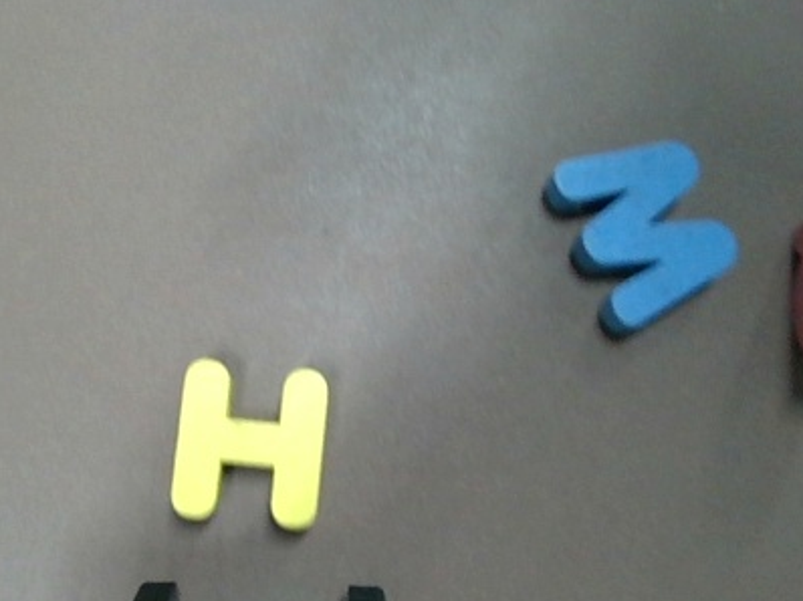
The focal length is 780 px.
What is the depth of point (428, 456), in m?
0.166
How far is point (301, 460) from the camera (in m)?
0.159
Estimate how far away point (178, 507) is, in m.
0.157
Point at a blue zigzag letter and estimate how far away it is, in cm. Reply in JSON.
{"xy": [640, 182], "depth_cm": 16.8}
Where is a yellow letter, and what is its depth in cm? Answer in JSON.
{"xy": [214, 440], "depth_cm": 15.9}
